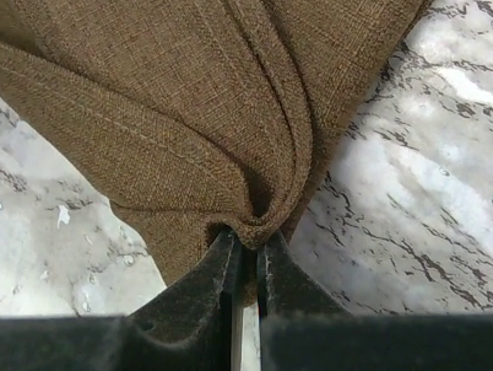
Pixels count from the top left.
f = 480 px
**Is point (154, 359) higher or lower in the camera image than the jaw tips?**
lower

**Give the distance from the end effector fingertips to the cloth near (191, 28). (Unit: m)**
0.069

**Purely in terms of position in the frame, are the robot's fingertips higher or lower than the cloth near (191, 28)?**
lower

